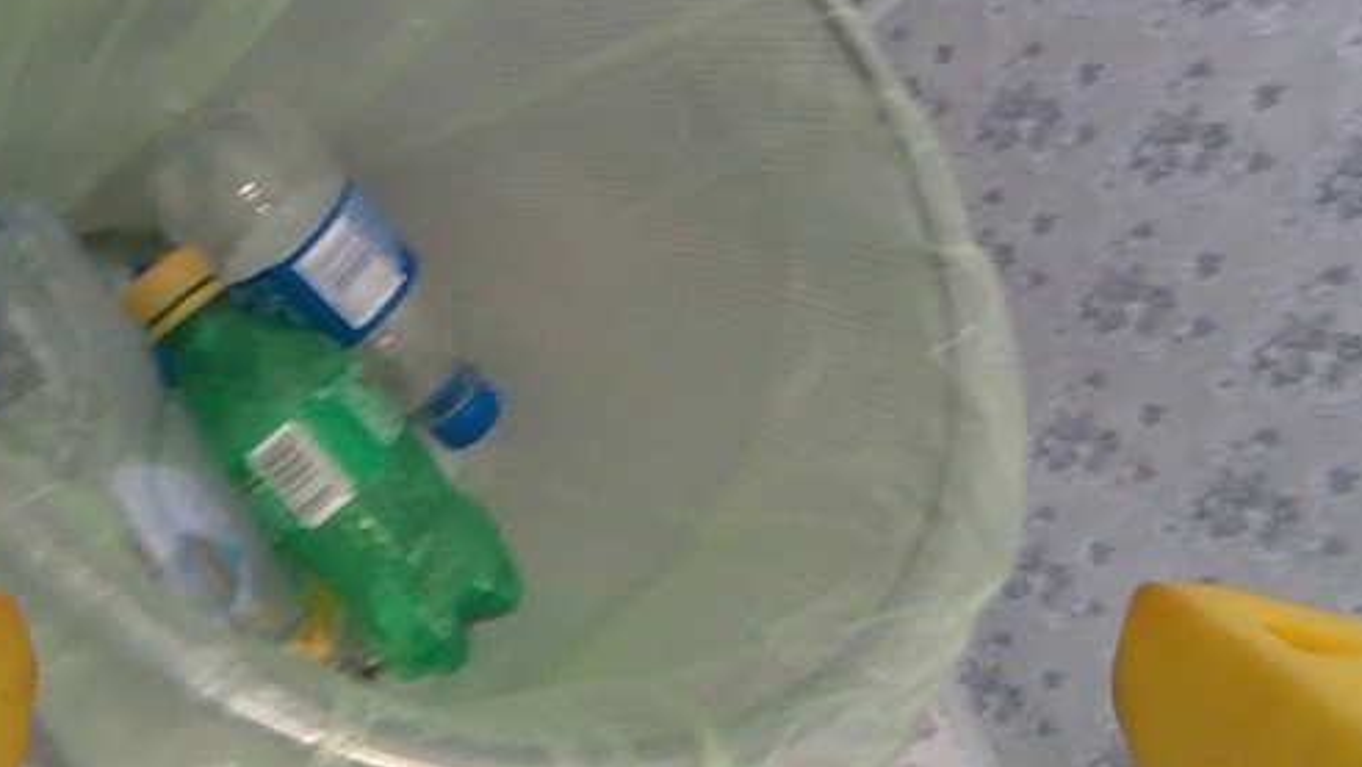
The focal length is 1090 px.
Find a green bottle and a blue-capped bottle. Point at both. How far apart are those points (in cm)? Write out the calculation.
Green bottle: at (322, 449), depth ≈ 33.8 cm
Blue-capped bottle: at (253, 192), depth ≈ 36.7 cm
Offset across the image ≈ 8.7 cm
Depth offset = 36.7 - 33.8 = 2.9 cm
Distance = √(offset across the image² + depth offset²) = √(8.7² + 2.9²) = 9.2 cm
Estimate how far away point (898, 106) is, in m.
0.298
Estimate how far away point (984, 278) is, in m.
0.272
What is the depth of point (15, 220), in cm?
31.5
